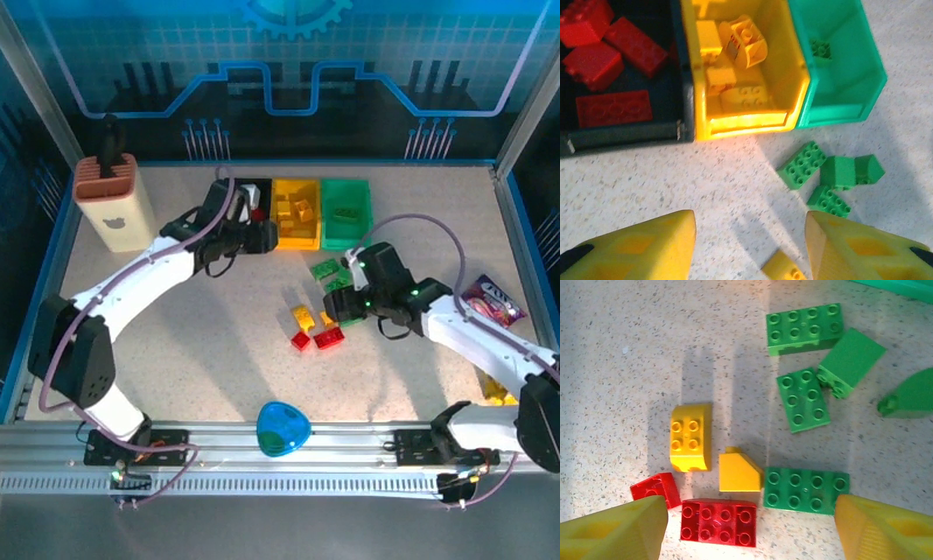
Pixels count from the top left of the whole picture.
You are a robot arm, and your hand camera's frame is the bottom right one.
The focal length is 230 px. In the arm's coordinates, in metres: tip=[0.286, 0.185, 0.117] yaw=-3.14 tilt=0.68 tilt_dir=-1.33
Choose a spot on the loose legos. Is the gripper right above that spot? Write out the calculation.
Loose legos: pixel (803, 399)
Where the gripper would land: (771, 488)
Offset right in the image ≈ 0.027 m
Offset up in the image ≈ 0.069 m
Image right, in the arm's axes = (cos(yaw), sin(yaw)) = (cos(-3.14), sin(-3.14)) = (-1.000, -0.002)
Image up, in the arm's axes = (-sin(yaw), cos(yaw)) = (0.002, -1.000)
Move = offset right × image right + offset up × image up = 0.027 × (-1.000, -0.002) + 0.069 × (0.002, -1.000) = (-0.027, -0.069) m
Target = tip + move = (0.286, 0.185) + (-0.027, -0.069) = (0.259, 0.116) m
Distance to move = √((-0.027)² + (-0.069)²) = 0.074 m
Lined up (within 0.02 m)? 0.074 ≥ 0.02, so no
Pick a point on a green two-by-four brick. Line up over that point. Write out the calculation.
Green two-by-four brick: pixel (806, 489)
Where the gripper would land: (771, 488)
Offset right in the image ≈ 0.026 m
Offset up in the image ≈ 0.000 m
Image right, in the arm's axes = (cos(yaw), sin(yaw)) = (cos(-3.14), sin(-3.14)) = (-1.000, -0.002)
Image up, in the arm's axes = (-sin(yaw), cos(yaw)) = (0.002, -1.000)
Move = offset right × image right + offset up × image up = 0.026 × (-1.000, -0.002) + 0.000 × (0.002, -1.000) = (-0.026, 0.000) m
Target = tip + move = (0.286, 0.185) + (-0.026, 0.000) = (0.260, 0.185) m
Distance to move = √((-0.026)² + 0.000²) = 0.026 m
Lined up before moving (within 0.02 m)? 0.026 ≥ 0.02, so no
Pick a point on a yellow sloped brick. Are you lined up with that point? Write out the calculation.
Yellow sloped brick: pixel (739, 472)
Where the gripper would land: (771, 488)
Offset right in the image ≈ -0.023 m
Offset up in the image ≈ 0.012 m
Image right, in the arm's axes = (cos(yaw), sin(yaw)) = (cos(-3.14), sin(-3.14)) = (-1.000, -0.002)
Image up, in the arm's axes = (-sin(yaw), cos(yaw)) = (0.002, -1.000)
Move = offset right × image right + offset up × image up = -0.023 × (-1.000, -0.002) + 0.012 × (0.002, -1.000) = (0.023, -0.012) m
Target = tip + move = (0.286, 0.185) + (0.023, -0.012) = (0.309, 0.173) m
Distance to move = √(0.023² + (-0.012)²) = 0.026 m
Lined up (within 0.02 m)? 0.026 ≥ 0.02, so no
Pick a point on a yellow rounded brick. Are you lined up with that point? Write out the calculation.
Yellow rounded brick: pixel (692, 436)
Where the gripper would land: (771, 488)
Offset right in the image ≈ -0.068 m
Offset up in the image ≈ 0.043 m
Image right, in the arm's axes = (cos(yaw), sin(yaw)) = (cos(-3.14), sin(-3.14)) = (-1.000, -0.002)
Image up, in the arm's axes = (-sin(yaw), cos(yaw)) = (0.002, -1.000)
Move = offset right × image right + offset up × image up = -0.068 × (-1.000, -0.002) + 0.043 × (0.002, -1.000) = (0.068, -0.043) m
Target = tip + move = (0.286, 0.185) + (0.068, -0.043) = (0.354, 0.142) m
Distance to move = √(0.068² + (-0.043)²) = 0.080 m
Lined up (within 0.02 m)? 0.080 ≥ 0.02, so no
